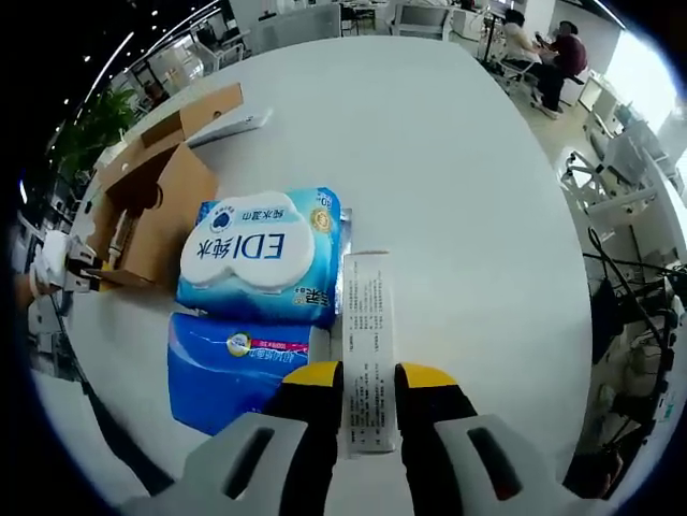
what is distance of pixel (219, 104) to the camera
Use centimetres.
21 centimetres
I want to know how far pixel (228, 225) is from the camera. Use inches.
6 inches
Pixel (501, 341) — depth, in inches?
6 inches
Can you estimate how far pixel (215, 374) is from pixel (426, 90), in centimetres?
47 centimetres
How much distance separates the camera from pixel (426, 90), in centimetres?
30 centimetres
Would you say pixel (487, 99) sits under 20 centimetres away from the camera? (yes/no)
No
